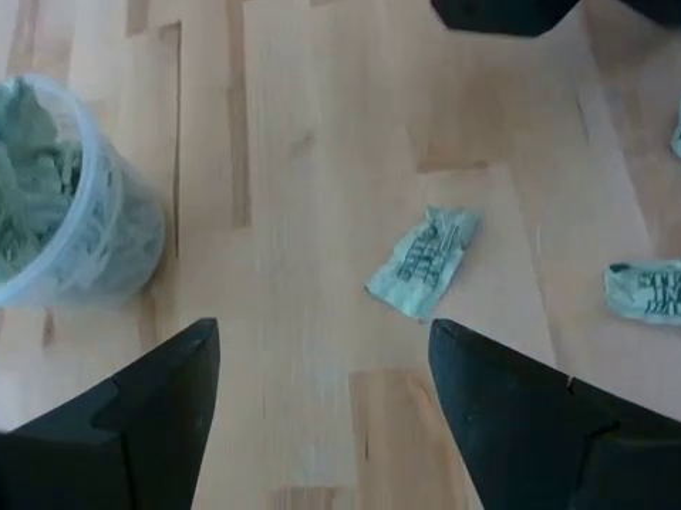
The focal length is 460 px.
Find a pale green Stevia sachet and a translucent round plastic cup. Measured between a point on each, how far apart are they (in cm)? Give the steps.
Pale green Stevia sachet: at (673, 291), depth ≈ 17.8 cm
Translucent round plastic cup: at (95, 263), depth ≈ 20.1 cm
Gap across the image ≈ 23.5 cm
Depth gap = 20.1 - 17.8 = 2.3 cm
Total distance = sqrt(gap across the image^2 + depth gap^2) = sqrt(23.5^2 + 2.3^2) = 23.6 cm
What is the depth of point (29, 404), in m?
0.255
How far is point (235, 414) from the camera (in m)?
0.220
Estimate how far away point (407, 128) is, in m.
0.236
